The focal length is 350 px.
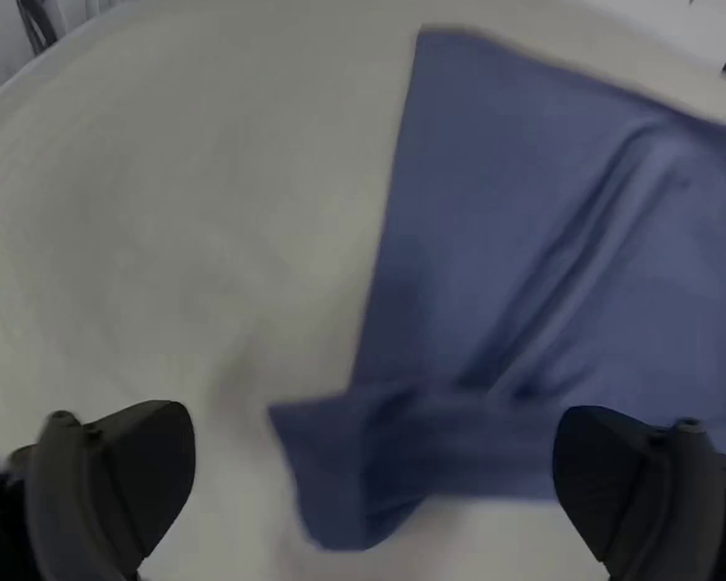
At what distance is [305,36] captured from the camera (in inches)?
12.76

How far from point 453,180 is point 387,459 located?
17.3 cm

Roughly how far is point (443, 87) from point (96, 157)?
1.027 ft

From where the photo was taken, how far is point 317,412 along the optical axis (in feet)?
0.49

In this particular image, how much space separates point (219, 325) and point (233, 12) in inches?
18.57

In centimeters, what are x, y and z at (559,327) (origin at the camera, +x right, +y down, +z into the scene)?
(10.7, 2.3, 17.5)

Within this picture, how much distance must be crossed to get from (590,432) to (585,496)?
1.7cm

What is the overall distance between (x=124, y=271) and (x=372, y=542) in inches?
7.61

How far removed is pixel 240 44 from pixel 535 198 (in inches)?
13.79

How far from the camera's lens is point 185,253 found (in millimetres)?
190

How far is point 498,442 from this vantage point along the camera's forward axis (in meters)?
0.15

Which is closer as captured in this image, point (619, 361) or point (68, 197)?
point (619, 361)

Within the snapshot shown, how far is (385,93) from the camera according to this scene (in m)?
0.27

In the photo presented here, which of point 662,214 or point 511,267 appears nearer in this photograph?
point 511,267

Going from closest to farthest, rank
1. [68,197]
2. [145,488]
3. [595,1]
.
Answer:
[145,488], [68,197], [595,1]

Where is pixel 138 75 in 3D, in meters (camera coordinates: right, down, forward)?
(-0.256, -0.227, 0.293)

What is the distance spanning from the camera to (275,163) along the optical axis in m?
0.22

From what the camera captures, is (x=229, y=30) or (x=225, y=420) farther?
(x=229, y=30)

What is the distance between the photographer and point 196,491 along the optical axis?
0.438 ft

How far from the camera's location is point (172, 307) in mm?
174

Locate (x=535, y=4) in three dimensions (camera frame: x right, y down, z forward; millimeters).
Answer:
(349, -563, 490)

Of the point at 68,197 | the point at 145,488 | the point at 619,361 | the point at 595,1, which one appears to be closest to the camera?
the point at 145,488

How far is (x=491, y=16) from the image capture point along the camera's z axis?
39.6cm
